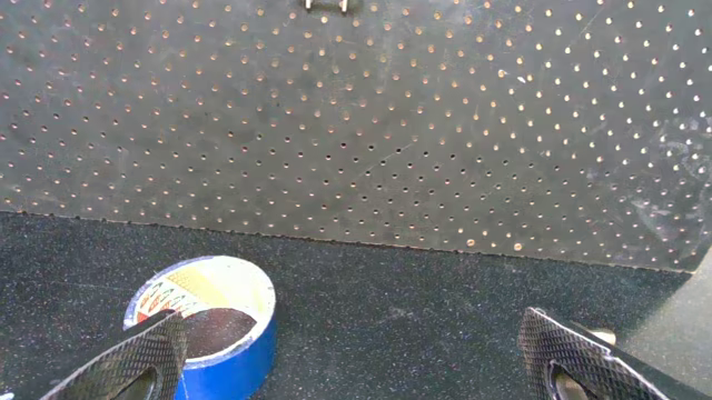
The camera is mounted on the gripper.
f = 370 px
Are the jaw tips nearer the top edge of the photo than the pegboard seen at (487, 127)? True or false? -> False.
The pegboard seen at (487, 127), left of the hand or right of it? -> Right, as far as I can tell.
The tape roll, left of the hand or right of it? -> Left, as far as I can tell.
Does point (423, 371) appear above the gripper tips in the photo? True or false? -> False.
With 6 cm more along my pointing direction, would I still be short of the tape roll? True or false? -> true
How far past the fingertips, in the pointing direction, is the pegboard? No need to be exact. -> About 25 cm along the axis.
